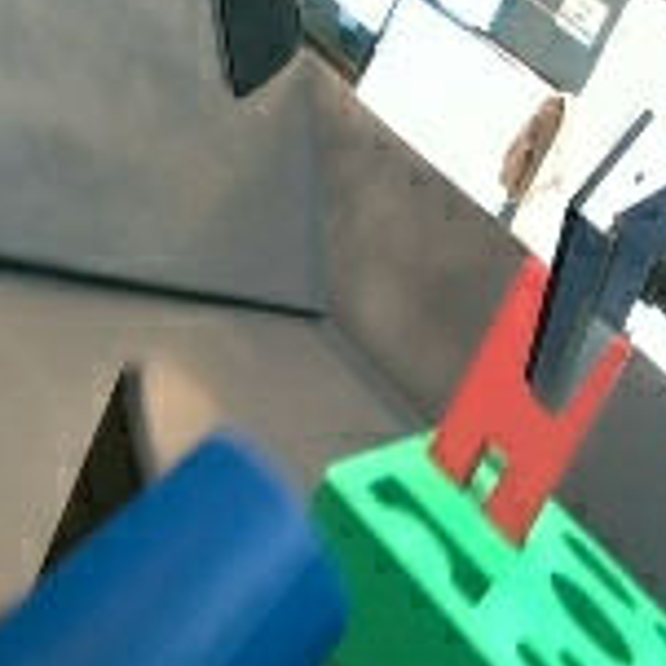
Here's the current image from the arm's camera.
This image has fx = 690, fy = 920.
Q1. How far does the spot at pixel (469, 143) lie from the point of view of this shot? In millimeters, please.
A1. 2480 mm

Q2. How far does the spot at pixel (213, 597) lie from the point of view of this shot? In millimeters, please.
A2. 145 mm

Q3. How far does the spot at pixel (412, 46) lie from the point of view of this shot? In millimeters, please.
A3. 2574 mm

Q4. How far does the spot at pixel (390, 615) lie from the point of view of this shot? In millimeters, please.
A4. 283 mm

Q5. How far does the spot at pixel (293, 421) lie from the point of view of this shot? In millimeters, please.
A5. 449 mm

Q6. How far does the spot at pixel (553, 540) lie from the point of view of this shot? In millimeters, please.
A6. 415 mm

